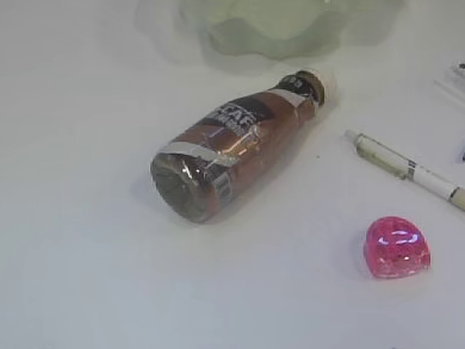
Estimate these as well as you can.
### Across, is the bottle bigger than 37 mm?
yes

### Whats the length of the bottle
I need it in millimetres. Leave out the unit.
157

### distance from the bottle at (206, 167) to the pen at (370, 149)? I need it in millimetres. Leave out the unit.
138

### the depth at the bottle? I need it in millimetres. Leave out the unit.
387

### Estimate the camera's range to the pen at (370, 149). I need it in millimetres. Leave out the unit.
446

